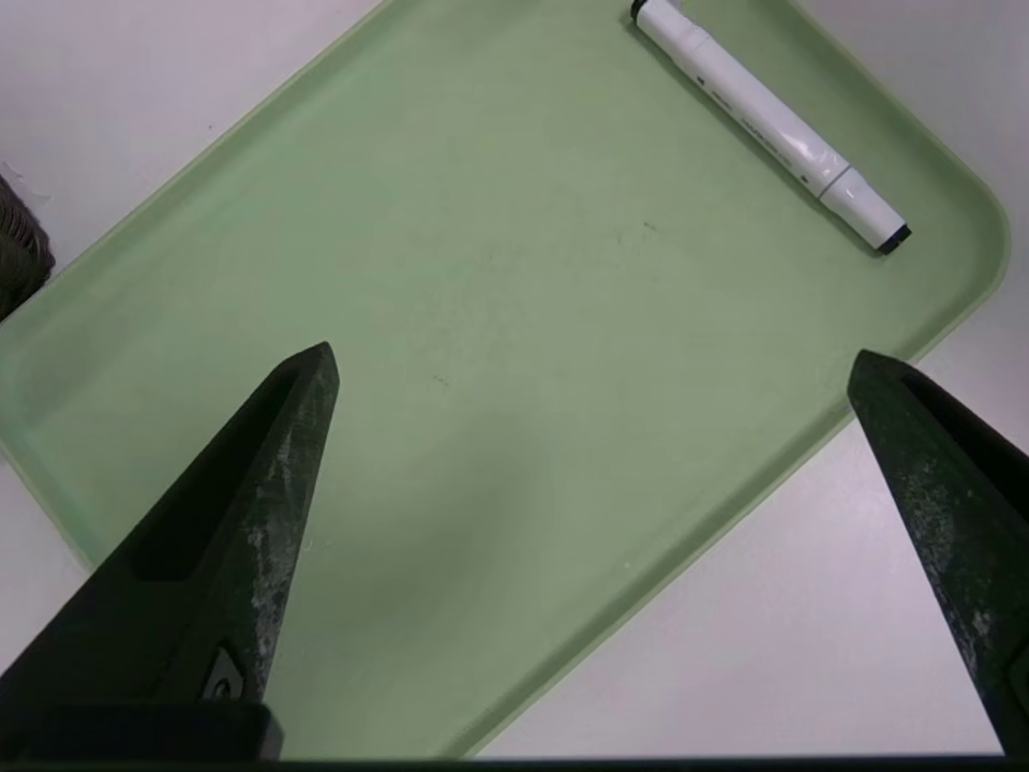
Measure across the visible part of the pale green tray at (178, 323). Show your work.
True span ~ 27.4 cm
Edges: (278, 88), (698, 556)
Span in pixels = sqrt((698 - 278)**2 + (556 - 88)**2) = 629 px
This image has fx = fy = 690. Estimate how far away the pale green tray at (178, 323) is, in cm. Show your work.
Distance from the camera = focal length * true span / span in pixels = 690 * 27.4 / 629 = 30.1 cm
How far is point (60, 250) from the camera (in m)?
0.316
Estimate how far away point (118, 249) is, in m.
0.308
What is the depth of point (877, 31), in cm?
30.3
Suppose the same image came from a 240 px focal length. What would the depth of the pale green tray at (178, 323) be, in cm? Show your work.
Distance from the camera = focal length * true span / span in pixels = 240 * 27.4 / 629 = 10.5 cm
